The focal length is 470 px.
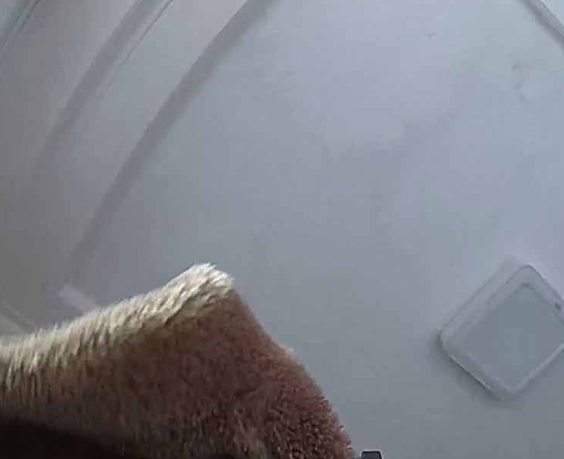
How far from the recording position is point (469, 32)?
1.29 metres

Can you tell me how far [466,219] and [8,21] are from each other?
67.86 inches

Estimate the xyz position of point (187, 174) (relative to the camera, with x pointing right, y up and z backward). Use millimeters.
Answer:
(-316, 190, -1583)

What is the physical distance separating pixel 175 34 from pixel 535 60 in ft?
3.61

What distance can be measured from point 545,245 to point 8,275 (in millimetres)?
2070

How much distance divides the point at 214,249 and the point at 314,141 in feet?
1.69

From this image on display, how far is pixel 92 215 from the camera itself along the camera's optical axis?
163.0cm

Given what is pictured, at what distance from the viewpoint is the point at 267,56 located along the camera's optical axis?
1408mm

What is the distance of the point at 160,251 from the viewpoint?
5.540ft

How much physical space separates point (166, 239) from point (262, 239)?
1.135ft

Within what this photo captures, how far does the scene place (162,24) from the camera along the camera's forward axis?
1.37 m

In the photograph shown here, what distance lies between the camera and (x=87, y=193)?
5.264ft

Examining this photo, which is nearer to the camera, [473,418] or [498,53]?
[498,53]

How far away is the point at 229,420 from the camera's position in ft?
0.30

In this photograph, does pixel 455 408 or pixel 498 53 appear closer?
pixel 498 53

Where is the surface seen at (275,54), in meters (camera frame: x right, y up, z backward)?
(-0.030, 0.543, -1.403)

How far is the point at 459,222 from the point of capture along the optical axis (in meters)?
1.54

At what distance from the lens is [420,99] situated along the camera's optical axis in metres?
1.40

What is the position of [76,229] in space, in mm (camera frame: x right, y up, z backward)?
(-757, 29, -1657)

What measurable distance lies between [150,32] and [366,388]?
1533 mm
